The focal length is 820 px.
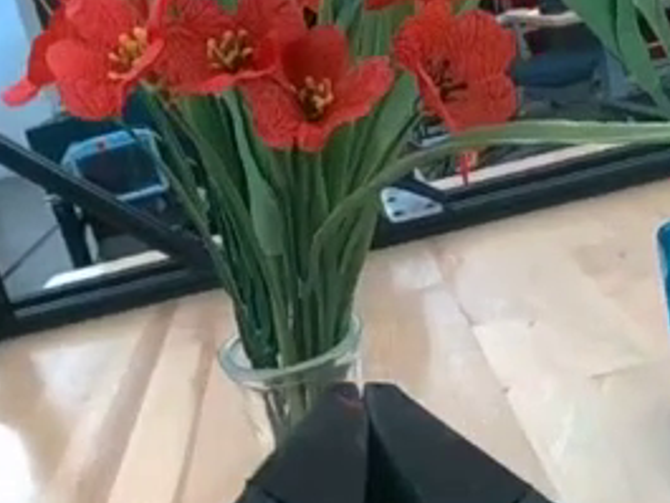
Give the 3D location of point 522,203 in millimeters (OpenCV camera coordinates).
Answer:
(170, -44, 763)

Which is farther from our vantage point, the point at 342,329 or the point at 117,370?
the point at 117,370

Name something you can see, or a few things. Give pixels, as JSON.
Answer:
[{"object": "clear vase", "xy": [289, 375]}]

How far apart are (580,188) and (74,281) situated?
50.1cm

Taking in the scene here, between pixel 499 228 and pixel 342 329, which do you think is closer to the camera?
pixel 342 329

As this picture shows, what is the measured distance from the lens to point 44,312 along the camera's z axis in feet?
2.52

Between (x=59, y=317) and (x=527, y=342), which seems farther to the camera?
(x=59, y=317)

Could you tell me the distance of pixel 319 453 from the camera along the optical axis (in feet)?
0.27

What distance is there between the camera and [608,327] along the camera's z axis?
1.695 ft

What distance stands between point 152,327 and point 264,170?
53.0 centimetres

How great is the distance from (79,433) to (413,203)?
39.4 centimetres

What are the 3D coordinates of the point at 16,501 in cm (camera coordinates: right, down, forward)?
(-19.2, 15.1, 47.7)

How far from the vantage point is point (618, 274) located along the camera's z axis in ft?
1.92

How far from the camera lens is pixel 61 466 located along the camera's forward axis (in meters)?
0.51

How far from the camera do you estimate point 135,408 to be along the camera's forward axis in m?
0.56

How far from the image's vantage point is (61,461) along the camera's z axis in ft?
1.68

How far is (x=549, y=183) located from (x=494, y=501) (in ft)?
2.39

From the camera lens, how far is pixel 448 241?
734mm
